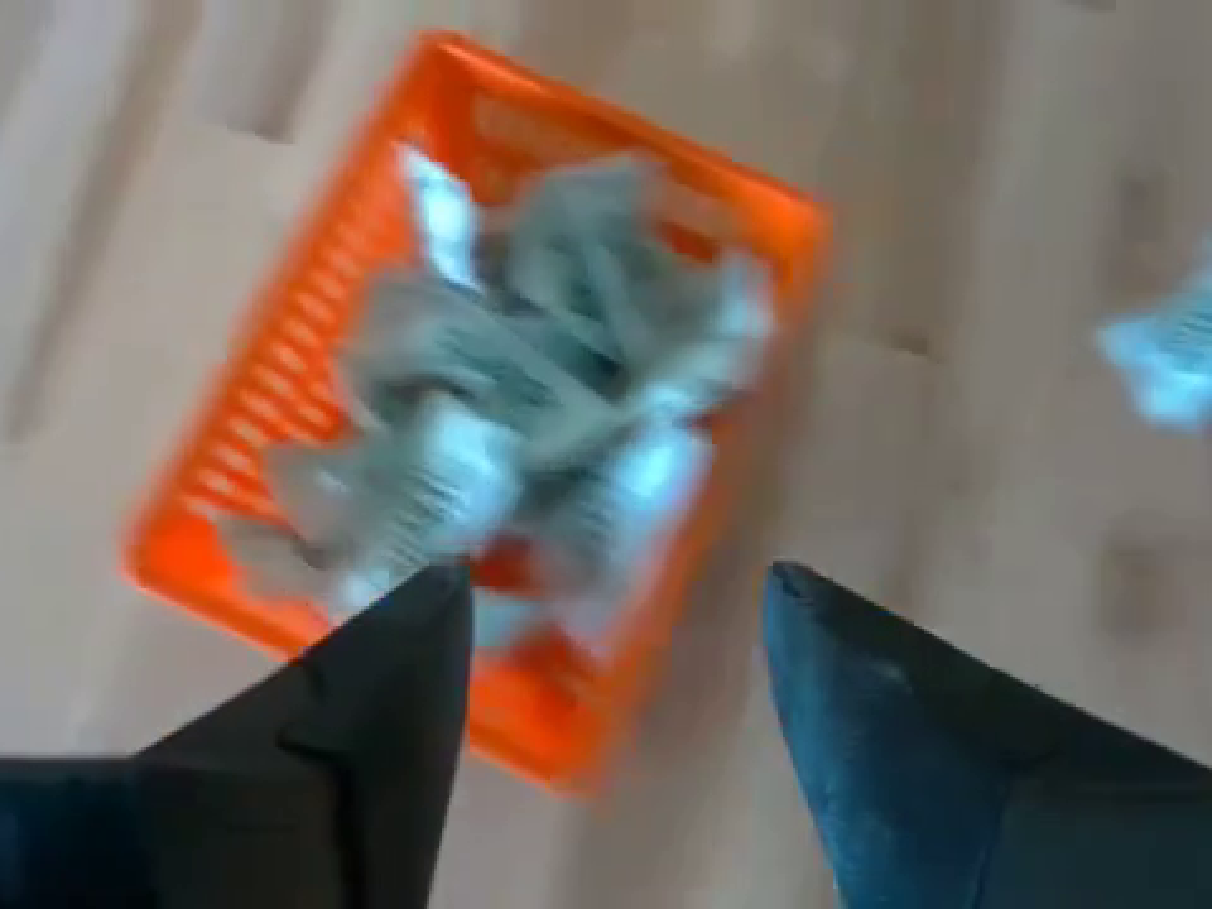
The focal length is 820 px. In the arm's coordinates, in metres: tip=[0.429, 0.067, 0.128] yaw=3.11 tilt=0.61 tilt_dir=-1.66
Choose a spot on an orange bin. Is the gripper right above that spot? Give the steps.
Orange bin: pixel (486, 114)
Spot straight below the gripper: (587, 640)
Error right in the image ~ -0.026 m
Error up in the image ~ 0.137 m
Image right, in the arm's axes = (cos(yaw), sin(yaw)) = (cos(3.11), sin(3.11)) = (-1.000, 0.032)
Image up, in the arm's axes = (-sin(yaw), cos(yaw)) = (-0.032, -1.000)
Move = error right * image right + error up * image up = -0.026 * (-1.000, 0.032) + 0.137 * (-0.032, -1.000) = (0.022, -0.138) m
Target = tip + move = (0.429, 0.067) + (0.022, -0.138) = (0.451, -0.071) m
Length of the move = sqrt(0.022**2 + (-0.138)**2) = 0.140 m
Lined up (within 0.02 m)? 0.140 >= 0.02, so no
